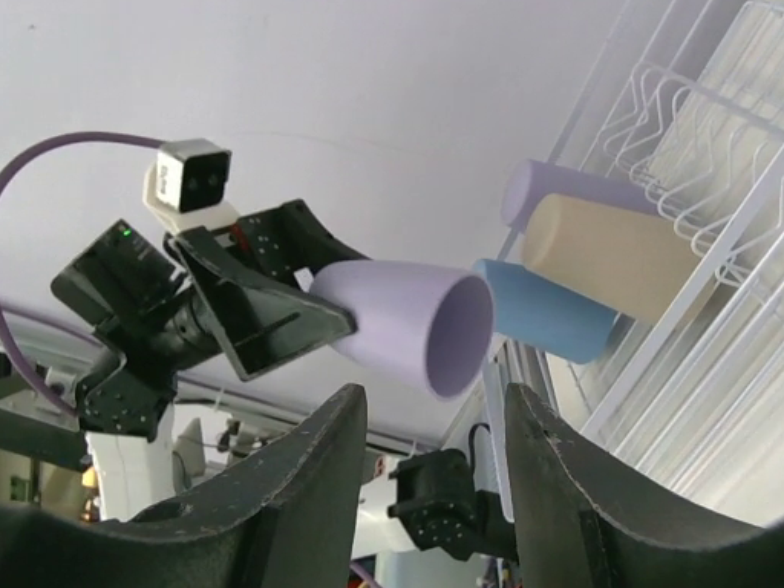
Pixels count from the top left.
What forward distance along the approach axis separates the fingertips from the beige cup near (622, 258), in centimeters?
About 22.8 centimeters along the axis.
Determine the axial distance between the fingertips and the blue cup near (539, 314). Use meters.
0.272 meters or so.
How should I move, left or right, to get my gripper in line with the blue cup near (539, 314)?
Should be right.
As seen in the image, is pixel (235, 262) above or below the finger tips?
Pixel (235, 262) appears above the finger tips in the image.
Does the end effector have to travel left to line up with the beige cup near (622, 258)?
no
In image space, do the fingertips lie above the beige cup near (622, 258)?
No.
